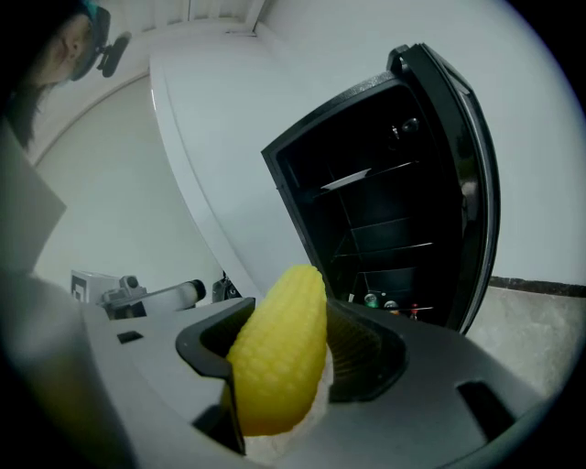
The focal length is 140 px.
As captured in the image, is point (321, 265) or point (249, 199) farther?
point (249, 199)

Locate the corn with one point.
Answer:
[280, 362]

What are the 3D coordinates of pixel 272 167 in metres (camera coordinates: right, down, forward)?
(-0.054, -0.169, 0.336)

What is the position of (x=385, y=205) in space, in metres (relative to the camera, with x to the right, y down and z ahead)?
(0.356, -0.105, 0.475)

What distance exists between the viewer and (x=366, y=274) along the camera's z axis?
25.12 inches

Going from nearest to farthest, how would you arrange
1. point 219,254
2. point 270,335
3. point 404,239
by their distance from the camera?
point 270,335 → point 404,239 → point 219,254

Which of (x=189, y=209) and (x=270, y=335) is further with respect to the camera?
(x=189, y=209)

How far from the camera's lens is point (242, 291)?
0.70 metres

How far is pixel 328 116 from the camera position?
0.715 ft

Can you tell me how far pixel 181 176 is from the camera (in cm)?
54.8

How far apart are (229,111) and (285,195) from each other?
0.64 meters

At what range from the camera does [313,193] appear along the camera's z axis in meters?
0.41

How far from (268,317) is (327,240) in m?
0.38

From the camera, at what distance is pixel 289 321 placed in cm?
7.6

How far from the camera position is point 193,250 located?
795 millimetres

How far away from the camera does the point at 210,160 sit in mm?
588

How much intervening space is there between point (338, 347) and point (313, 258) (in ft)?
1.05

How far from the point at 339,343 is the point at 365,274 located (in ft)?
2.21
